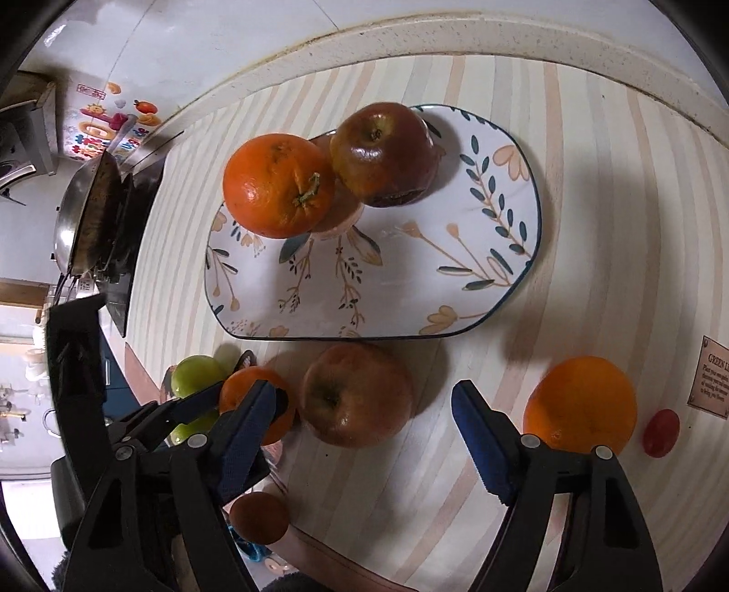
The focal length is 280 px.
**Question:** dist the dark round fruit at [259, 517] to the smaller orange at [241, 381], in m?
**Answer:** 0.129 metres

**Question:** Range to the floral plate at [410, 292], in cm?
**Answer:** 17.1 centimetres

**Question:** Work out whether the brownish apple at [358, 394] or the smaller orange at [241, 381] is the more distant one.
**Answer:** the smaller orange

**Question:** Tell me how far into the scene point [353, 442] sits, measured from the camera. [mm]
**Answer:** 131 millimetres

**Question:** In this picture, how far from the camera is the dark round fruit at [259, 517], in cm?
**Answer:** 18.4 centimetres

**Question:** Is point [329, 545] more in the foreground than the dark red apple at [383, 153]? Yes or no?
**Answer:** no

